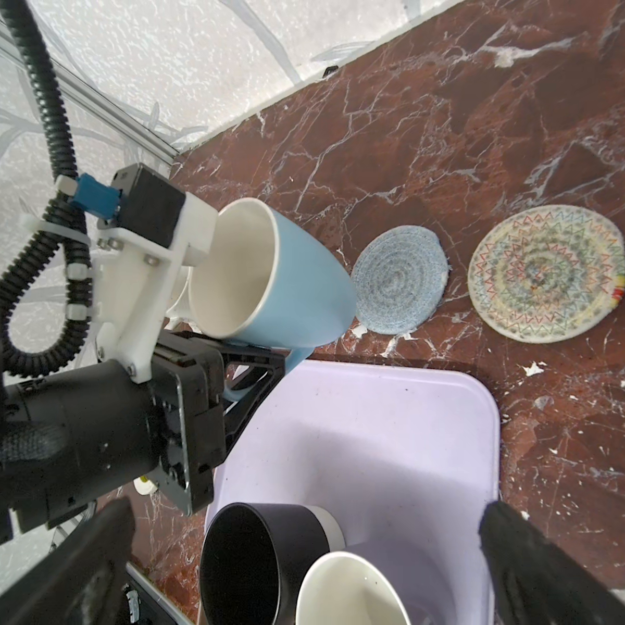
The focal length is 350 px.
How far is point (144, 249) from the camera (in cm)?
16.5
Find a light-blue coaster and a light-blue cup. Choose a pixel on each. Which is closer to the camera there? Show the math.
Light-blue coaster: pixel (402, 287), depth: about 34.9 cm
Light-blue cup: pixel (302, 282), depth: about 20.8 cm
Comparison: 20.8 < 34.9
Closer to the camera: light-blue cup
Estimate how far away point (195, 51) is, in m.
0.588
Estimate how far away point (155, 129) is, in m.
0.789
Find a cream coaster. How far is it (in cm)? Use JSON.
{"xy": [548, 274], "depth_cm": 27.4}
